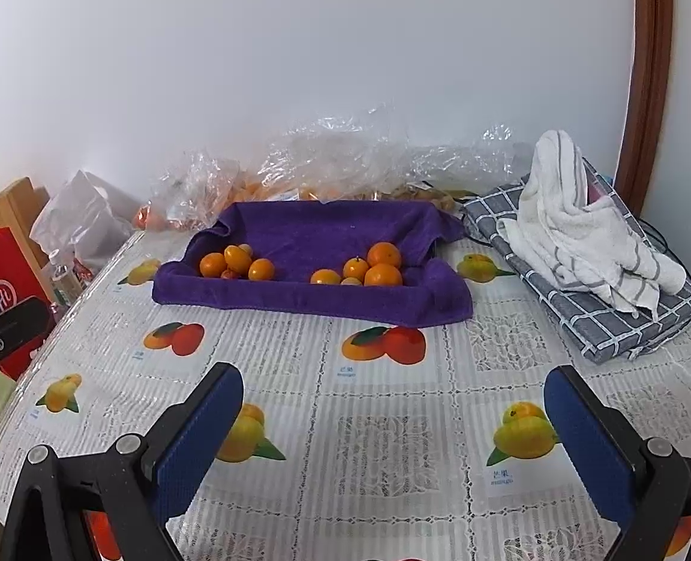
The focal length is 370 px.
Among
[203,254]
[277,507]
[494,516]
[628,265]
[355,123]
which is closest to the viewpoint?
[494,516]

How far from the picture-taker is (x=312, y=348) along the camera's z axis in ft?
1.228

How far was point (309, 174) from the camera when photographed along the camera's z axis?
598 mm

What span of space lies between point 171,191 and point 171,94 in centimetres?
20.3

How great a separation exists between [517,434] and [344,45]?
0.592 m

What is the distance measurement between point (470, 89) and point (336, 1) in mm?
270

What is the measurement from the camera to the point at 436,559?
194 millimetres

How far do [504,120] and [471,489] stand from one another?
1.869ft

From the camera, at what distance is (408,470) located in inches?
10.06

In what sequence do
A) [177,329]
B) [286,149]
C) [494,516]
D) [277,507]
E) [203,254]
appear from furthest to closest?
[286,149] > [203,254] > [177,329] > [277,507] > [494,516]

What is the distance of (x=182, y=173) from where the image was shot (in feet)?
1.977

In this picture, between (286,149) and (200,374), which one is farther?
(286,149)

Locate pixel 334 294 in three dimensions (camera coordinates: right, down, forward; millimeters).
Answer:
(-12, 15, 397)

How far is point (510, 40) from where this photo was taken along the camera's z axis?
1.529ft

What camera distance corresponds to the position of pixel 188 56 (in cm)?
55.0

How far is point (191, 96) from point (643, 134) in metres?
0.855

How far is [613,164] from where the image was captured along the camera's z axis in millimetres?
558

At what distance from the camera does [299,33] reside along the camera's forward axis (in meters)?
0.513

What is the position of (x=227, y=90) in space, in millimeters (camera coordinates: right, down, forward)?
(-225, -339, 588)

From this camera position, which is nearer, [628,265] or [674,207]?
[628,265]

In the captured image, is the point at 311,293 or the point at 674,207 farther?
the point at 674,207

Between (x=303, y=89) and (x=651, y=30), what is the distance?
2.074 ft

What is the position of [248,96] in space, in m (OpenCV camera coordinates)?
(-0.183, -0.325, 0.592)
